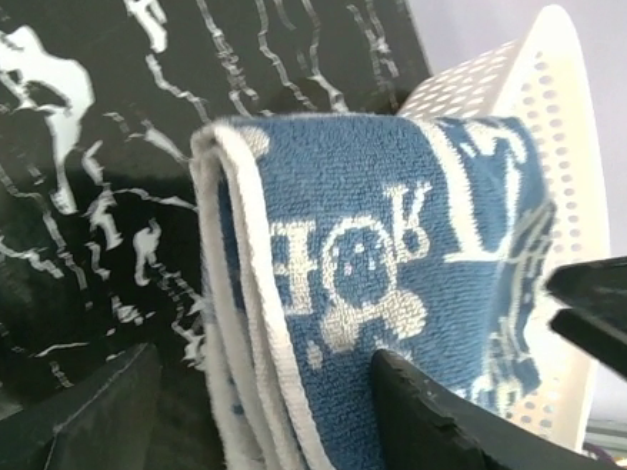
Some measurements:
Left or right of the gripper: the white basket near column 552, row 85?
right

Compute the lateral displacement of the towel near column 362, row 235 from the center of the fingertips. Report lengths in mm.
right by 26 millimetres

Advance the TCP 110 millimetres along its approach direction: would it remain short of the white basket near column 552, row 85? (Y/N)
Y

